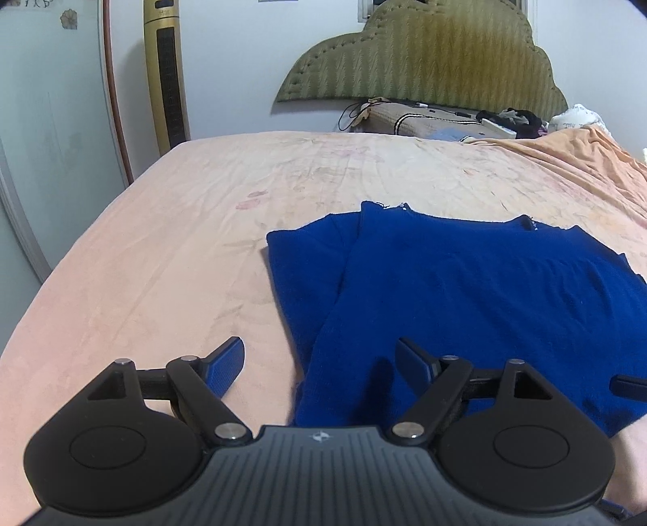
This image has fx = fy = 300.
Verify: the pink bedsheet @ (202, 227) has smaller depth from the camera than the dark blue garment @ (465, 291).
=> no
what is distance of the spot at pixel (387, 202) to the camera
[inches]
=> Measured from the camera, the spot at pixel (387, 202) is 14.0 in away.
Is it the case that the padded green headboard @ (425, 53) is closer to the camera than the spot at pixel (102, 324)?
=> no
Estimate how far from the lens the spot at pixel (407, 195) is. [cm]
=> The spot at pixel (407, 195) lies at roughly 37.5 cm from the camera.
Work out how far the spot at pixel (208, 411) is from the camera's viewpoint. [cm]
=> From the lens, the spot at pixel (208, 411) is about 6.6 cm away.
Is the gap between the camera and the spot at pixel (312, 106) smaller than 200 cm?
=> yes
